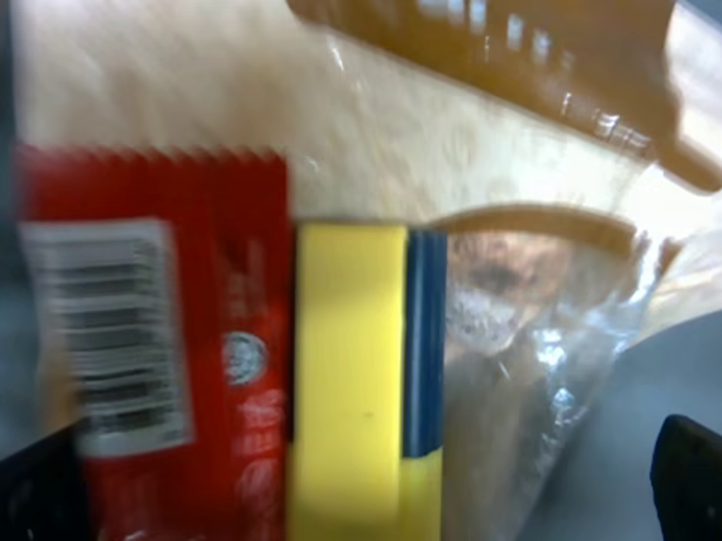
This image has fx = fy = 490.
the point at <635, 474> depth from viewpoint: 14.1 centimetres
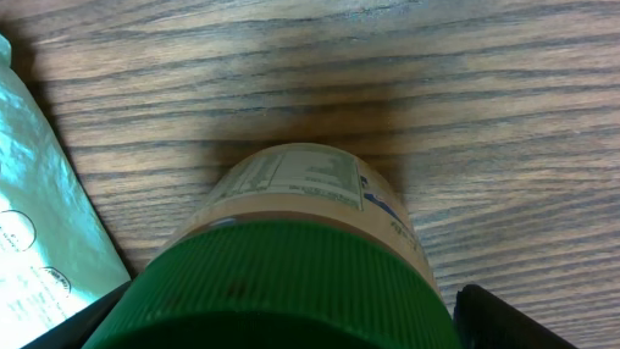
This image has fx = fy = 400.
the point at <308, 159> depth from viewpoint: 11.0 centimetres
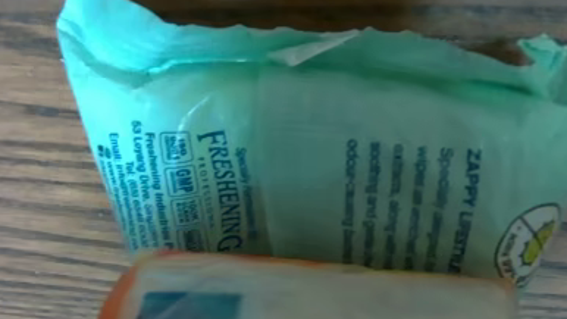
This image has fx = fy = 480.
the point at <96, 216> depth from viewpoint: 10.6 centimetres
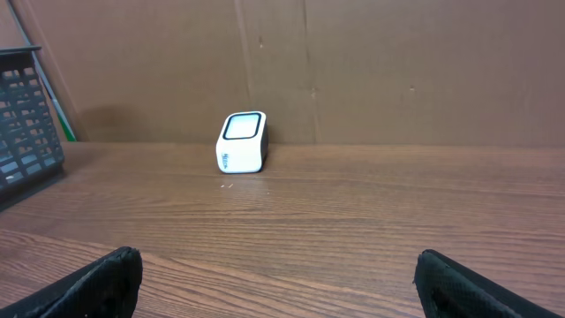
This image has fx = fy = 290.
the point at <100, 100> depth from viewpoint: 83.8 centimetres
